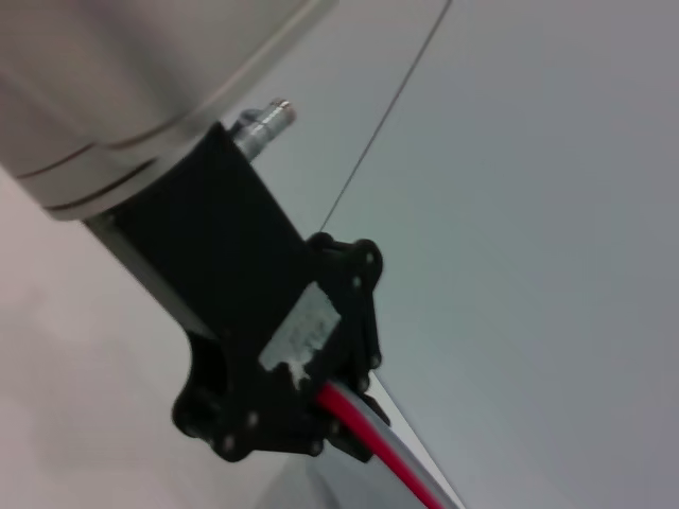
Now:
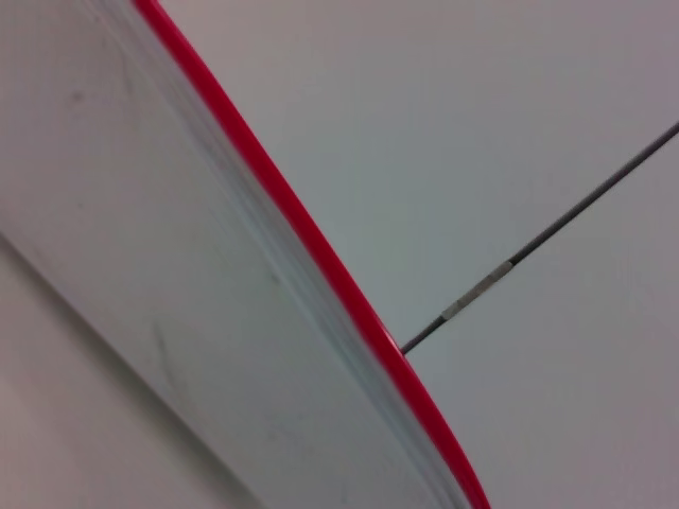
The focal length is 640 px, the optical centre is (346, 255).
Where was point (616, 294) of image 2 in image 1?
out of view
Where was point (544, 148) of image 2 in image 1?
out of view
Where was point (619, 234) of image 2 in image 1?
out of view
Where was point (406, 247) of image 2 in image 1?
out of view
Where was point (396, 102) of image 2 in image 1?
out of view
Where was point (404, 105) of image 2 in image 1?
out of view
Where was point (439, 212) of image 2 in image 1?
out of view
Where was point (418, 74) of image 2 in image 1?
out of view
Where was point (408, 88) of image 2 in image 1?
out of view
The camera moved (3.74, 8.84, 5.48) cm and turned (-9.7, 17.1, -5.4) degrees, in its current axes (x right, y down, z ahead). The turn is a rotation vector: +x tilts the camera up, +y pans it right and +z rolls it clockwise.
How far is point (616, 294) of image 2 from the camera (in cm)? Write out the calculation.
In image 1: out of view, so can't triangulate
Depth by eye ≈ 26.2 cm
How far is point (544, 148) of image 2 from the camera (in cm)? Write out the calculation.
In image 1: out of view, so can't triangulate
Depth by eye ≈ 27.5 cm
